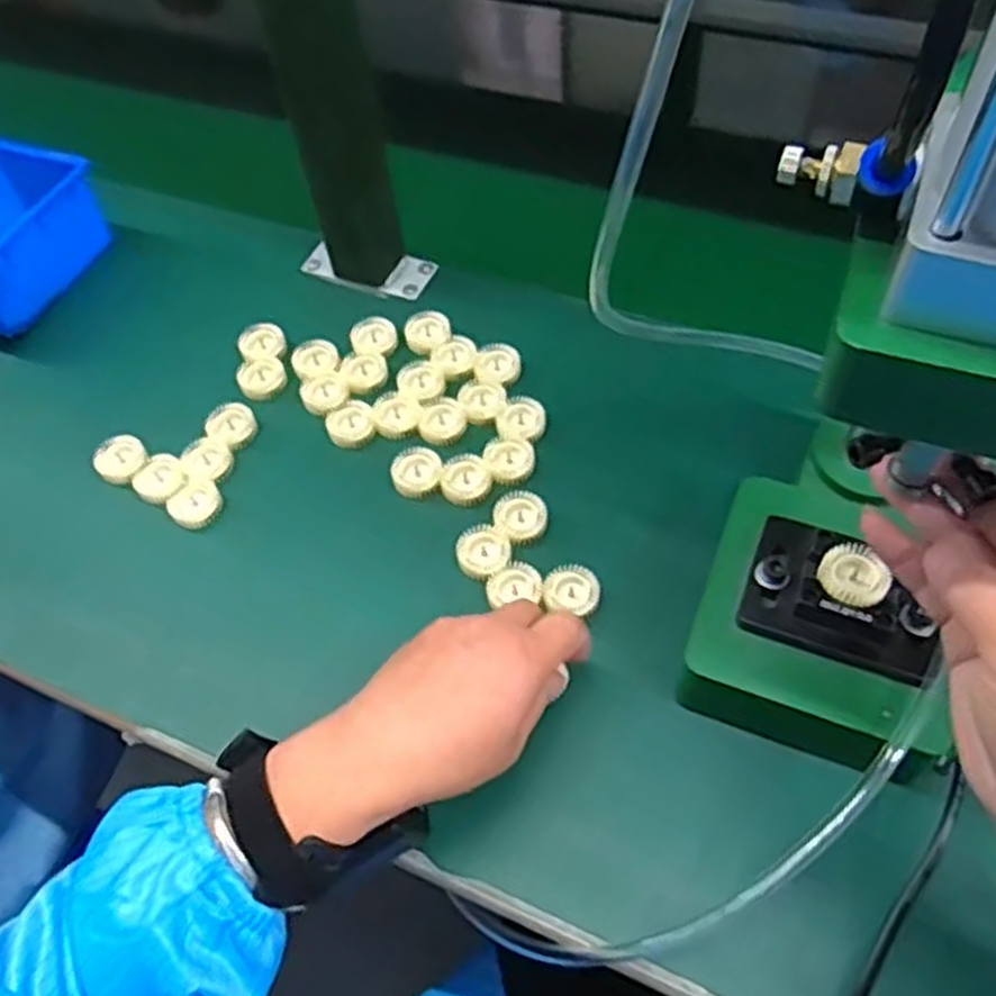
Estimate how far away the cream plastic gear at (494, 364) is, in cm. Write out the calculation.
Edges: (473, 367), (521, 367)
Real span ~ 3.3 cm
Apparent span = 521 - 473 = 48 px
Focal length ~ 880 px
Distance from the camera = focal length * real span / apparent span = 880 * 3.3 / 48 = 60.5 cm
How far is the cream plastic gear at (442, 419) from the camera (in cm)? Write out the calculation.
Edges: (417, 422), (467, 422)
Real span ~ 3.3 cm
Apparent span = 467 - 417 = 50 px
Distance from the camera = focal length * real span / apparent span = 880 * 3.3 / 50 = 58.1 cm
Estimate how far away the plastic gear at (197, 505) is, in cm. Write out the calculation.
Edges: (174, 521), (216, 485)
Real span ~ 3.5 cm
Apparent span = sqrt((216 - 174)**2 + (521 - 485)**2) = 55 px
Distance from the camera = focal length * real span / apparent span = 880 * 3.5 / 55 = 56.0 cm
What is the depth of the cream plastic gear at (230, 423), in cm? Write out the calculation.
Edges: (203, 426), (258, 426)
Real span ~ 3.6 cm
Apparent span = 258 - 203 = 55 px
Distance from the camera = focal length * real span / apparent span = 880 * 3.6 / 55 = 57.6 cm
